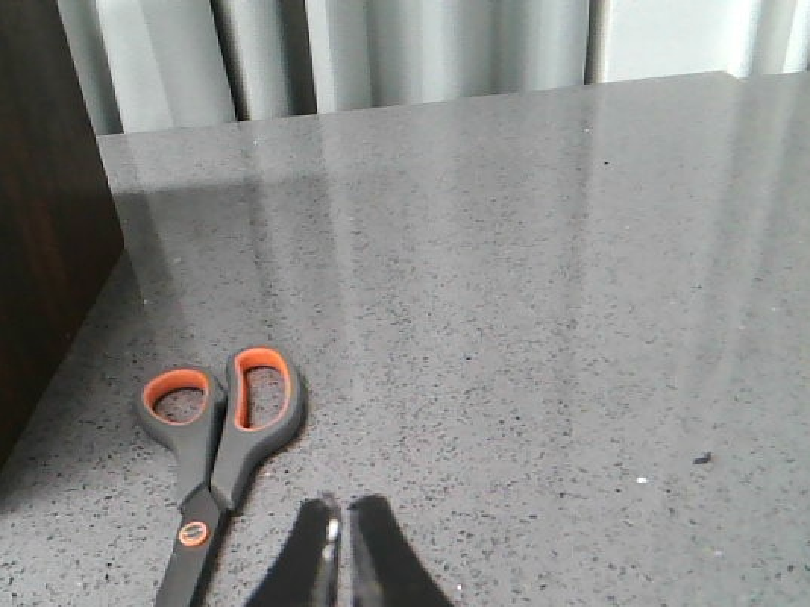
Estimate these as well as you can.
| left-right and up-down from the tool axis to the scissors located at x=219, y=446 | left: 2.0 inches, then down: 3.0 inches |
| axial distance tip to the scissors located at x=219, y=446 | 7.0 inches |
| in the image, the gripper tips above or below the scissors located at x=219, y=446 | below |
